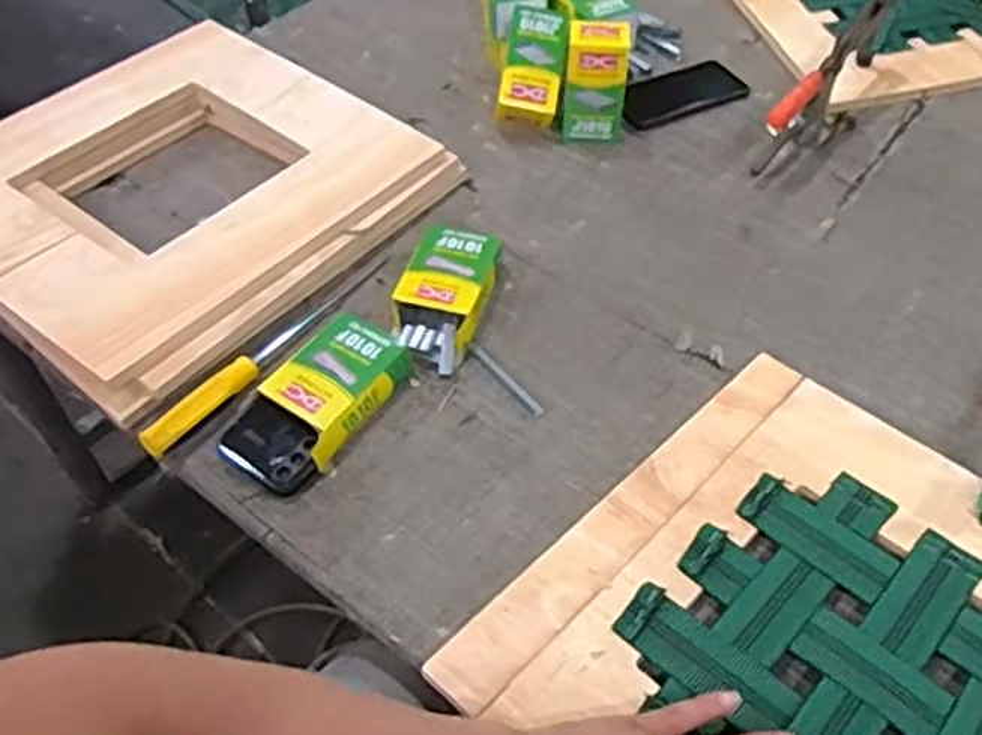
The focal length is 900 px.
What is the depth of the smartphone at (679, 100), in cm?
108.6
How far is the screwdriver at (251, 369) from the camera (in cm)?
80.0
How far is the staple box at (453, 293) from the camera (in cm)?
83.8
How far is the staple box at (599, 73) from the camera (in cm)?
100.0
